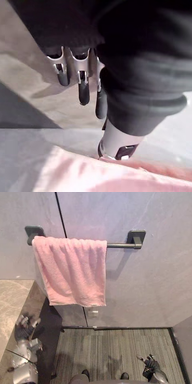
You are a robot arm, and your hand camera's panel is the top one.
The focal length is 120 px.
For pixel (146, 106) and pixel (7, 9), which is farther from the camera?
pixel (7, 9)
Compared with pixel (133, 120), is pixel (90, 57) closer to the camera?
nope
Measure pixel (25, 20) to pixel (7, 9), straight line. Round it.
2 cm
